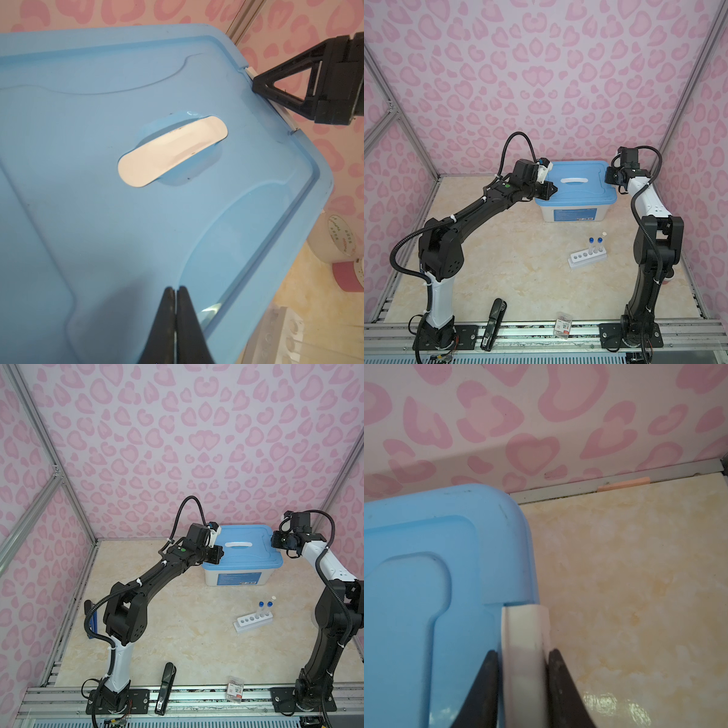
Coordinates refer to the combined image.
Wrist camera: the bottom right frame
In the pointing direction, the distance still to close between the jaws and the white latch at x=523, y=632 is 0.6 centimetres.
